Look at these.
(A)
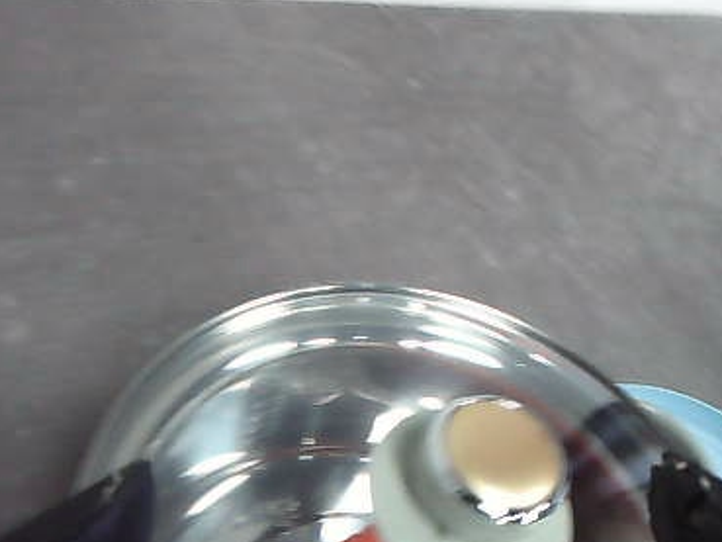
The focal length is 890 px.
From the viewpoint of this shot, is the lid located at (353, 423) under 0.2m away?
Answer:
nope
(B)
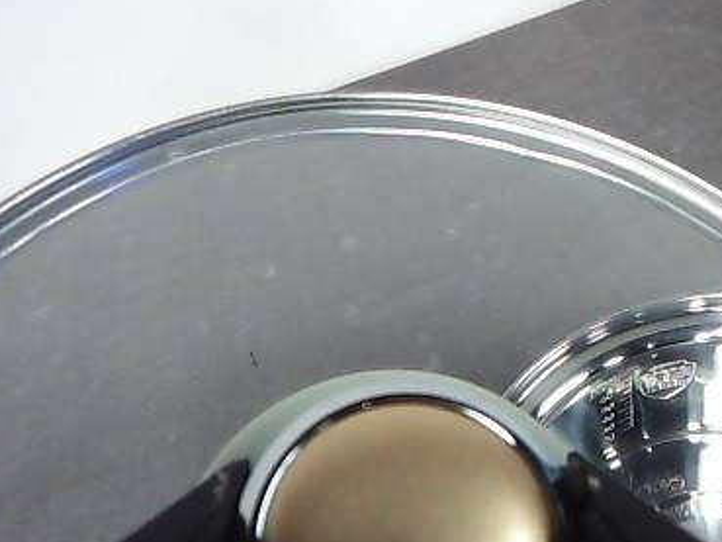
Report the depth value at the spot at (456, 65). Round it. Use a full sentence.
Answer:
The z-distance from the camera to the spot at (456, 65) is 0.82m.
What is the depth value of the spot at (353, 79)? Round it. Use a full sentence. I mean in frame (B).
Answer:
From where the picture was taken, the spot at (353, 79) is about 0.83m away.
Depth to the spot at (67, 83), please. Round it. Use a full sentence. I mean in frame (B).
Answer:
Measured from the camera, the spot at (67, 83) is 0.75m away.
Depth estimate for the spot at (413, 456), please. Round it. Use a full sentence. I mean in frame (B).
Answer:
The camera is separated from the spot at (413, 456) by 0.11m.
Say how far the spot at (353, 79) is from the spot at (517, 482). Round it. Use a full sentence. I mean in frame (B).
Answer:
The spot at (353, 79) and the spot at (517, 482) are 0.75m apart.
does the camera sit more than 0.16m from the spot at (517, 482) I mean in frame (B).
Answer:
nope
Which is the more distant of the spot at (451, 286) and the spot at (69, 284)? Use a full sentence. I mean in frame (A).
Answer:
Of the pair the spot at (451, 286) and the spot at (69, 284), the one farther out is the spot at (451, 286).
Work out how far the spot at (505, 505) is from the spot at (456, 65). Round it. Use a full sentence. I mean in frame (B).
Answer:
Measured in 3D, the distance from the spot at (505, 505) to the spot at (456, 65) is 0.75m.
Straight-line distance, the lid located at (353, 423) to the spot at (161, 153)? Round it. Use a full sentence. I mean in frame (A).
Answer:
The lid located at (353, 423) and the spot at (161, 153) sit about 0.31m from each other.
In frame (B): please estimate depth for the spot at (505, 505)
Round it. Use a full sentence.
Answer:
The estimated depth of the spot at (505, 505) from the camera is 0.11m.
